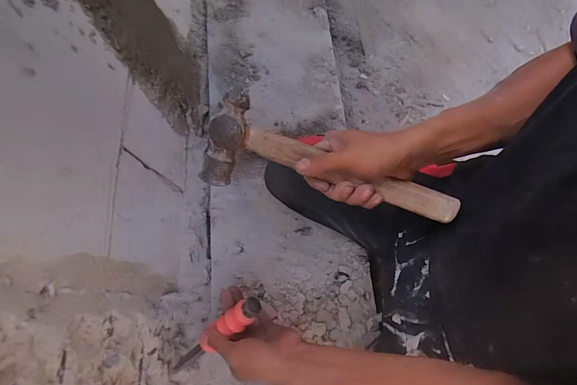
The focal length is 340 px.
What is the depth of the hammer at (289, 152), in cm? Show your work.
Opposite edges: (221, 101), (452, 221)
Actual size across the line of sight ~ 30.9 cm
Size in pixels = sqrt((452 - 221)**2 + (221 - 101)**2) = 260 px
Distance from the camera = focal length * actual size / size in pixels = 340 * 30.9 / 260 = 40.4 cm
